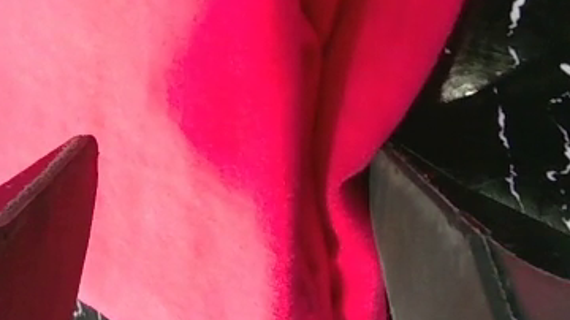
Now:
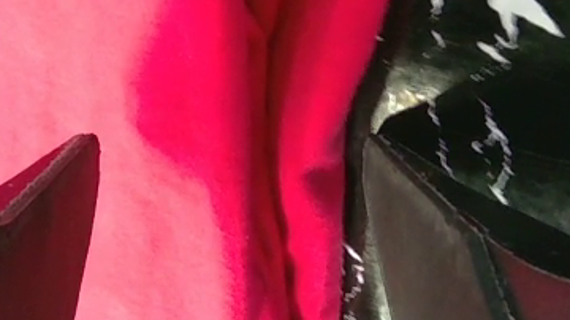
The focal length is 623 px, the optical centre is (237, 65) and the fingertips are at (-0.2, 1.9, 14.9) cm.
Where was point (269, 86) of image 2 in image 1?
[321, 97]
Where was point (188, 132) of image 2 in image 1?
[234, 139]
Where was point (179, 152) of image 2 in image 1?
[224, 160]
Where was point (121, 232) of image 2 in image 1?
[164, 233]
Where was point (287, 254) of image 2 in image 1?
[334, 270]
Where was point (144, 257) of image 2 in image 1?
[187, 261]
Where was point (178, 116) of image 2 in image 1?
[224, 122]
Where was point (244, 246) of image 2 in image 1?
[289, 265]
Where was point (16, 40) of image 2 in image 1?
[68, 31]
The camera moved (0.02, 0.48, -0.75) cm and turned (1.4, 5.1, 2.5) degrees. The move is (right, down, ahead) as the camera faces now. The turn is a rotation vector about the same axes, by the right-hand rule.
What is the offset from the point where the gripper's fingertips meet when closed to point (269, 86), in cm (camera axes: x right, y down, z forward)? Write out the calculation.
In image 1: (321, 97)
Lens distortion: small
With the camera's turn undone = (321, 97) rotated by (-1.4, -5.1, -2.5) degrees = (267, 110)
Disparity in y = 110 - 86 = 24 px
Pixels from centre = 110 - 65 = 45 px
Depth = (focal length × move down - pixels from centre × move ahead) / disparity = (623 × 0.48 - 45 × (-0.75)) / 24 = (299.04 - (-33.75)) / 24 = 332.79 / 24 = 13.9 cm
Right of the camera = (x - centre x) × depth / focal length = (269 - 237) × 13.9 / 623 = 0.7 cm
Down from the camera = (y - centre y) × depth / focal length = (86 - 65) × 13.9 / 623 = 0.5 cm
From the fingertips = (right, down, depth) - fingertips = (0.7, 0.5, 13.9) - (-0.2, 1.9, 14.9) = (0.9, -1.4, -1.0) cm
Would the fingertips close on that exact spot? maybe
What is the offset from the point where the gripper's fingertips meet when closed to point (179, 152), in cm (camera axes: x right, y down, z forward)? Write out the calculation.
In image 1: (224, 160)
Lens distortion: small
With the camera's turn undone = (224, 160) rotated by (-1.4, -5.1, -2.5) degrees = (173, 178)
Disparity in y = 178 - 152 = 26 px
Pixels from centre = 178 - 65 = 113 px
Depth = (focal length × move down - pixels from centre × move ahead) / disparity = (623 × 0.48 - 113 × (-0.75)) / 26 = (299.04 - (-84.75)) / 26 = 383.79 / 26 = 14.8 cm
Right of the camera = (x - centre x) × depth / focal length = (179 - 237) × 14.8 / 623 = -1.4 cm
Down from the camera = (y - centre y) × depth / focal length = (152 - 65) × 14.8 / 623 = 2.1 cm
From the fingertips = (right, down, depth) - fingertips = (-1.4, 2.1, 14.8) - (-0.2, 1.9, 14.9) = (-1.2, 0.2, -0.1) cm
Would the fingertips close on that exact spot? yes
